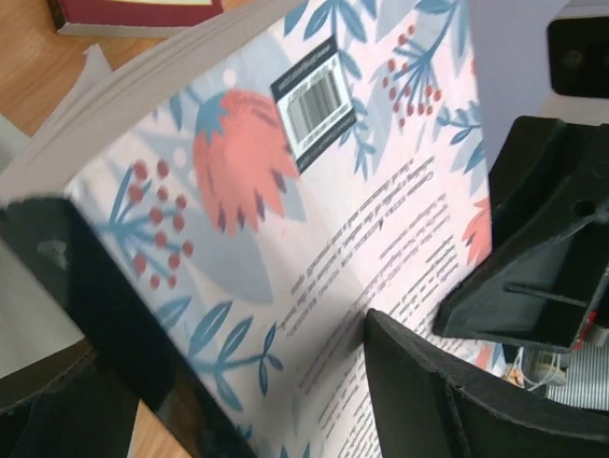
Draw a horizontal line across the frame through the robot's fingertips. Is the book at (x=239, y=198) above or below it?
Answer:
above
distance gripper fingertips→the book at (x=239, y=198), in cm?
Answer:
6.4 centimetres
